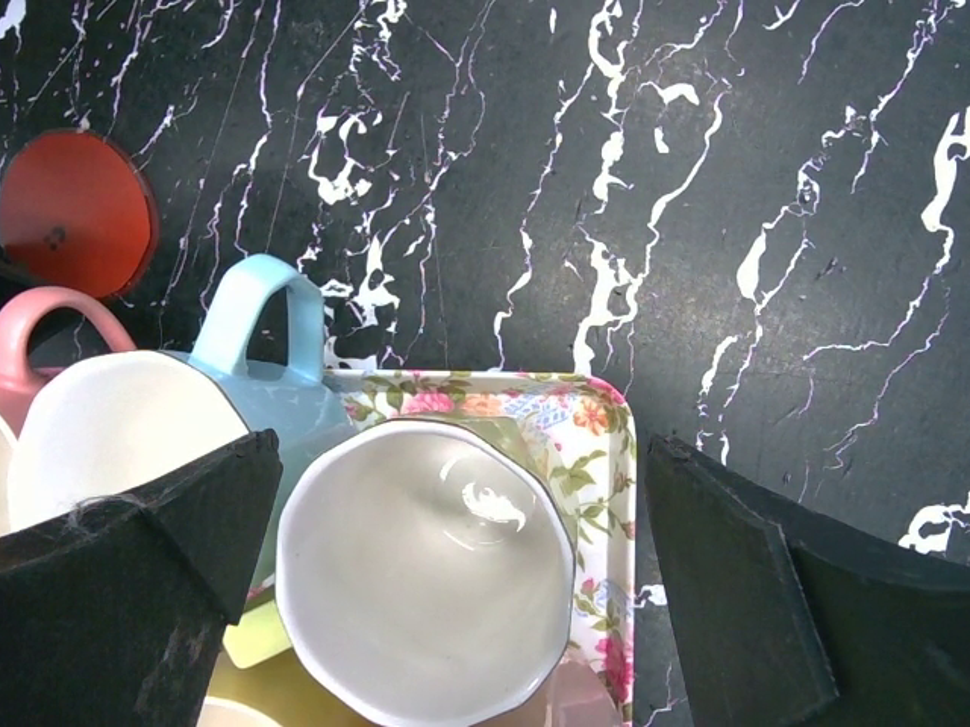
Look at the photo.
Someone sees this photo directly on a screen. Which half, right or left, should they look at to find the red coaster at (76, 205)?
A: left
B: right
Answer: A: left
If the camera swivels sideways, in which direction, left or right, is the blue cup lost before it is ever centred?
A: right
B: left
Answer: A: right
